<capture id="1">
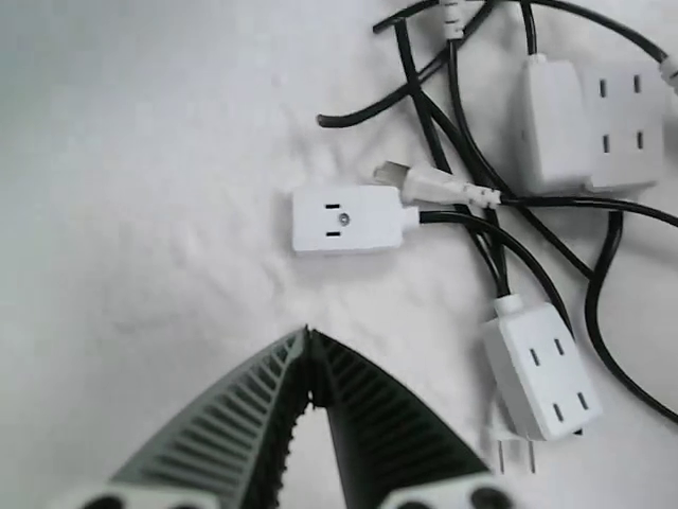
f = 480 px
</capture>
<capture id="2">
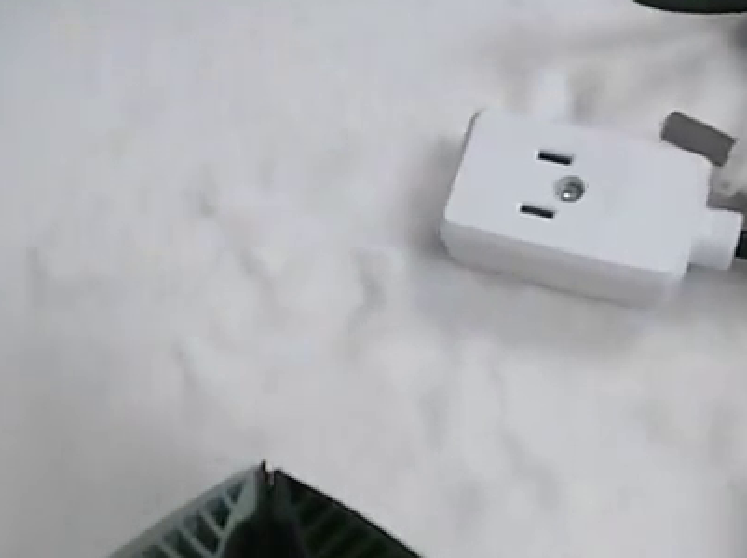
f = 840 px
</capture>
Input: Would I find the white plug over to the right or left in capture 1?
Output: Right.
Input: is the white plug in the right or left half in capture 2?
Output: Right.
